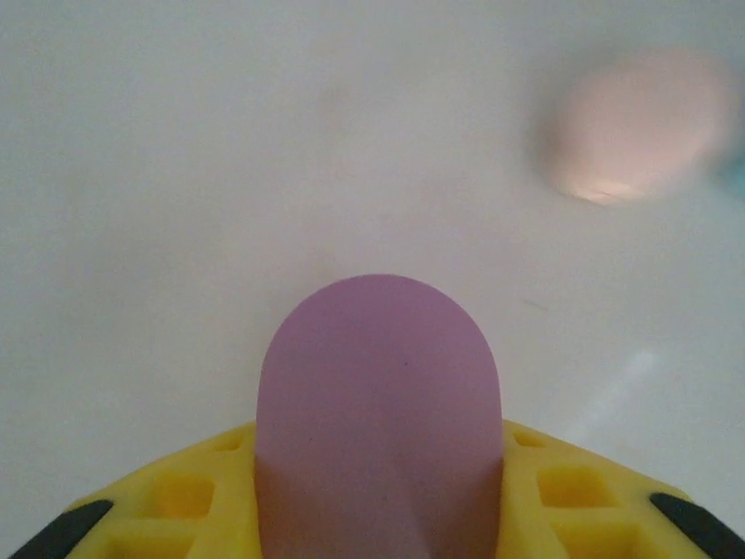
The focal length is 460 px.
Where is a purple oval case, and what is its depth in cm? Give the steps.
Position in the image: (378, 414)
Edge pixels: (256, 416), (501, 416)
Span in pixels = 501 - 256 = 245 px
Actual span ≈ 3.9 cm
Depth = focal length × actual span / span in pixels = 460 × 3.9 / 245 = 7.3 cm
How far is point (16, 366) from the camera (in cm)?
13.6
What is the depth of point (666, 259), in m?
0.168
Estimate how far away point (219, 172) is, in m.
0.147
